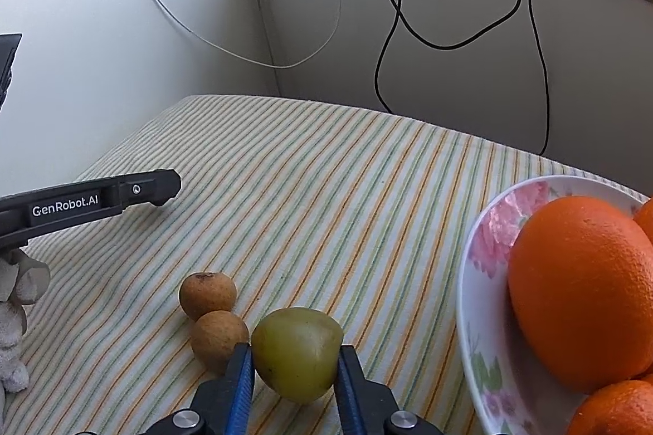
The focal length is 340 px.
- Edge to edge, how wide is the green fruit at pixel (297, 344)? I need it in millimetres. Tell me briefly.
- Best guess: 29mm.
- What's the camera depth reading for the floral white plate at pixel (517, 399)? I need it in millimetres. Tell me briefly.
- Estimated at 93mm.
